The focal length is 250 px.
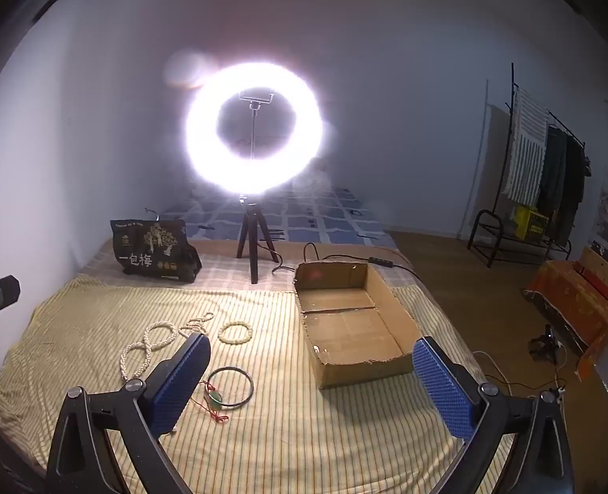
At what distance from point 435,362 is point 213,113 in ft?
1.76

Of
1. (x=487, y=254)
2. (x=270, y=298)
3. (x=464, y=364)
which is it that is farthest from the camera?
(x=487, y=254)

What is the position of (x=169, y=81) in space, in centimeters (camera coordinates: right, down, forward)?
(-63.9, -80.0, 83.3)

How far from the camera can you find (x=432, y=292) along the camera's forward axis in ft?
3.83

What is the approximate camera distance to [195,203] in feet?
3.79

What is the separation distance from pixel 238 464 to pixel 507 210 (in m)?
2.77

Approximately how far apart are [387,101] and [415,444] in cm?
194.2

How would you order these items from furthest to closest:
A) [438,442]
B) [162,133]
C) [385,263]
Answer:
1. [162,133]
2. [385,263]
3. [438,442]

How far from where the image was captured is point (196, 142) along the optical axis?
43.3cm

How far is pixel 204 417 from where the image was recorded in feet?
0.80

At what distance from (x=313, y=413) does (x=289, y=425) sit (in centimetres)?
3.7

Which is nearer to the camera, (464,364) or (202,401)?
(202,401)

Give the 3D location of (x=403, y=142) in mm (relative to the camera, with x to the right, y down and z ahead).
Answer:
(759, -815, 1658)

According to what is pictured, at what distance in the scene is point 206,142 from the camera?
447mm

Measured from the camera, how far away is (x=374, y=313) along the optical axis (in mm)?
460

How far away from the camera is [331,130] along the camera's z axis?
1640 mm

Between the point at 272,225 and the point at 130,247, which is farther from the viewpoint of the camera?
the point at 272,225

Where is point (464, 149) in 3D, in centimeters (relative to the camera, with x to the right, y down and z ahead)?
(135.5, -86.1, 163.6)

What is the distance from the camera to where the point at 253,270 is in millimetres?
557

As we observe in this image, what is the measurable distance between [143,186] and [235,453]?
3.300ft

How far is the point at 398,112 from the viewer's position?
1.56 m

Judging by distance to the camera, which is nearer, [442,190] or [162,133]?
[162,133]

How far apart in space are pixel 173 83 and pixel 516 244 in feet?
9.96
